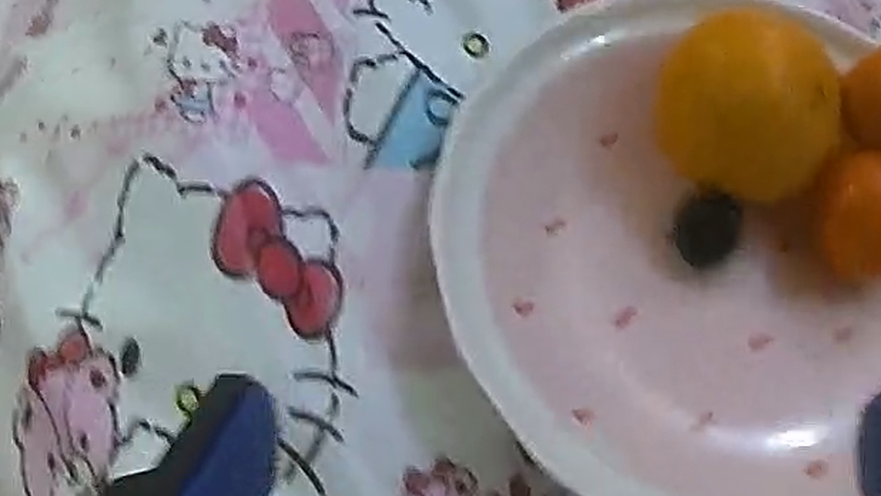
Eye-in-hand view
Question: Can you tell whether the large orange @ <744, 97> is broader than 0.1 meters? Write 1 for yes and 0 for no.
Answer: 0

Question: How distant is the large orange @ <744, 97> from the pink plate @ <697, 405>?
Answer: 0.092 meters

